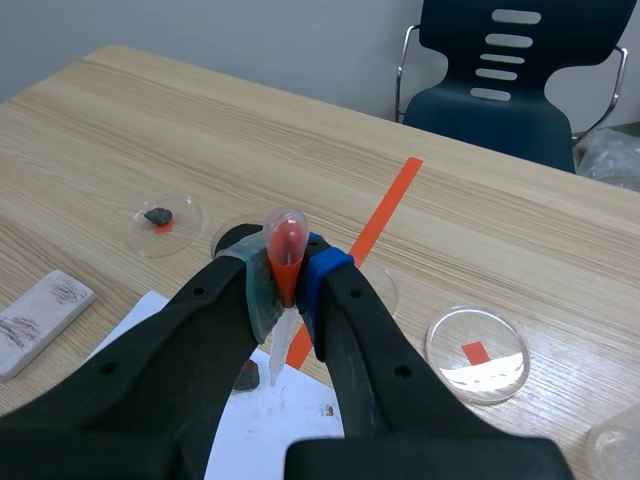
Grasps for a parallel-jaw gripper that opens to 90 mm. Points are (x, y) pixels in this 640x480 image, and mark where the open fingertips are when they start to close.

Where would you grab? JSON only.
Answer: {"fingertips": [[158, 241], [165, 202]]}

